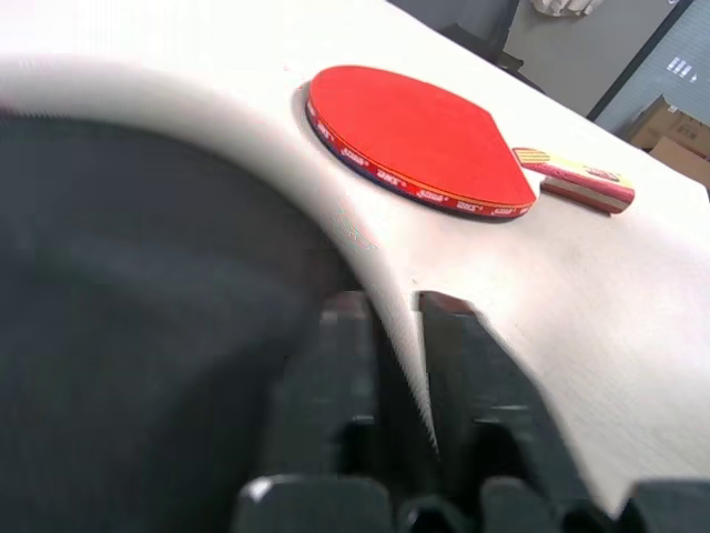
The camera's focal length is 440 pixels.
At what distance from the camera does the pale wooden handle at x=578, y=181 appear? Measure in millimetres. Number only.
356
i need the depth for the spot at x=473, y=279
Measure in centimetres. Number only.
24.4
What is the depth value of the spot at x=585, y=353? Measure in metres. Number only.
0.230
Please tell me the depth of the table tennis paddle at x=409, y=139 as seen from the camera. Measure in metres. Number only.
0.306
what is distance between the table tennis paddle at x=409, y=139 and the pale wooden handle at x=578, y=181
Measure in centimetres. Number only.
15.5
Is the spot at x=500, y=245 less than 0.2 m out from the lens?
no
